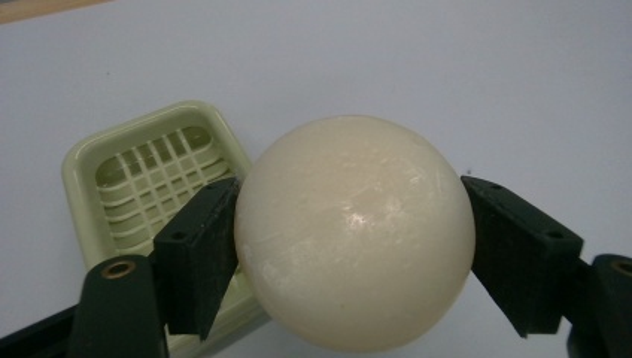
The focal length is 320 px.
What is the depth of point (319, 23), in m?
0.28
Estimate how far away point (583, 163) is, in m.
0.22
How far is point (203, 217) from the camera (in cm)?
7.5
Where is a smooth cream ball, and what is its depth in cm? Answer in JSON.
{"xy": [354, 220], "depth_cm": 7.4}
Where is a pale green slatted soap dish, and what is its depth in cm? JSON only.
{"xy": [139, 167], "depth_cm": 18.5}
